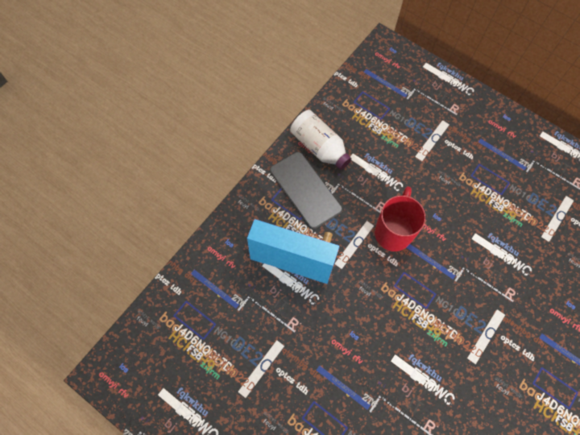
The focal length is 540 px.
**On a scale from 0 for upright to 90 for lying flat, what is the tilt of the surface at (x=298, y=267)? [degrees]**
0

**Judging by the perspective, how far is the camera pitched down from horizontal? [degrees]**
68

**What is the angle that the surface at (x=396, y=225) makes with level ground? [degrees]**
0

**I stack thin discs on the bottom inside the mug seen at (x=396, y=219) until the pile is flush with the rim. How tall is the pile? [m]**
0.078

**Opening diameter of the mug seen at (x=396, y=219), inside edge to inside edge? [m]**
0.071

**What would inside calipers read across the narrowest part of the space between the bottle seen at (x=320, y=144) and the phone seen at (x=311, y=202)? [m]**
0.015

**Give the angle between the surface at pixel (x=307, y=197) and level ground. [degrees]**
0

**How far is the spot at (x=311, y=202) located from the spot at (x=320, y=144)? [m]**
0.108

